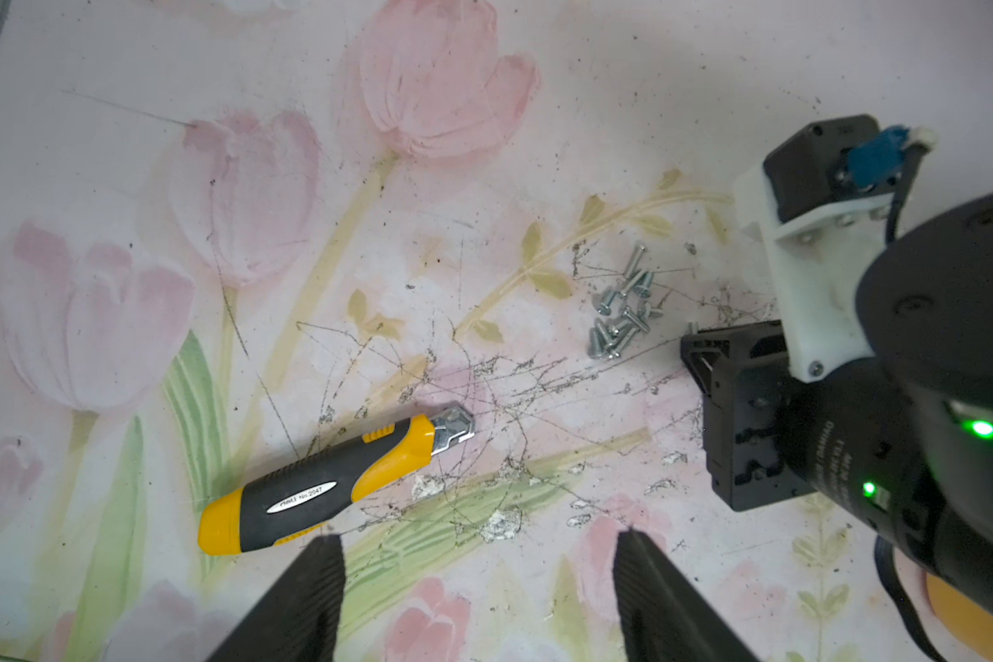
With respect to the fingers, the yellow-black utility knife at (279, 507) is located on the left.
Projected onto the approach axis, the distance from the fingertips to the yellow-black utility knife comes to 10.4 centimeters.
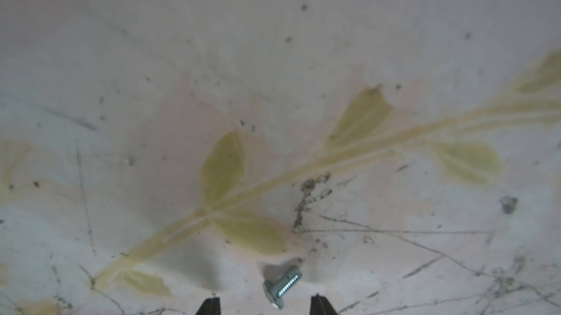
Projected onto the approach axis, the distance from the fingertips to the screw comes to 0.8 centimeters.
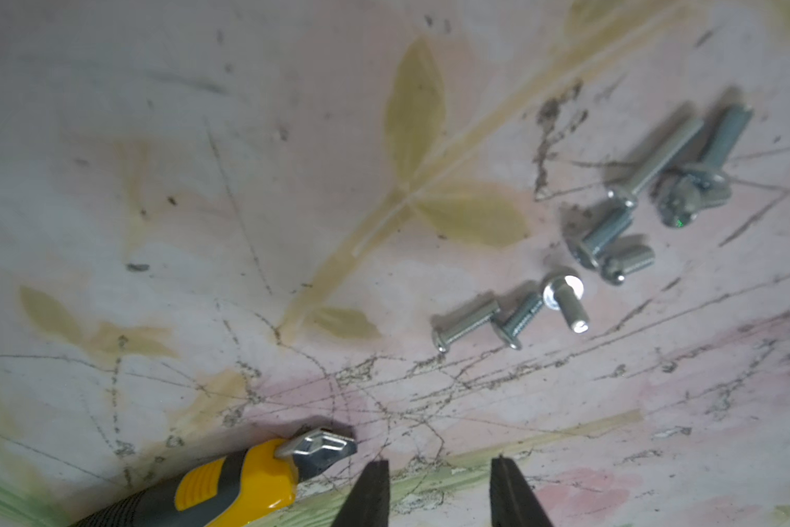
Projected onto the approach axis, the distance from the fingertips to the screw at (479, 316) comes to 2.9 centimeters.
